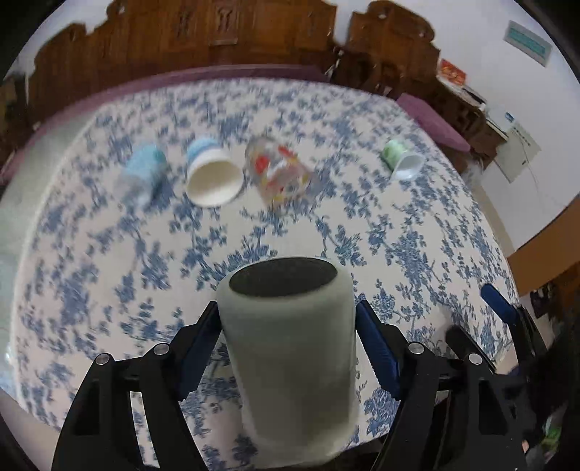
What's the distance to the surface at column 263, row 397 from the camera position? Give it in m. 0.088 meters
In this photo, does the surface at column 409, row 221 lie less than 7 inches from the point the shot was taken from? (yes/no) No
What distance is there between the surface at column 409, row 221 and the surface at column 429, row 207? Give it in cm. 7.8 centimeters
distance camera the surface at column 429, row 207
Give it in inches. 13.6 inches
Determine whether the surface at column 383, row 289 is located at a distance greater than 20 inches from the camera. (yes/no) No
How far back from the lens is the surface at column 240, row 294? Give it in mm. 99 millimeters
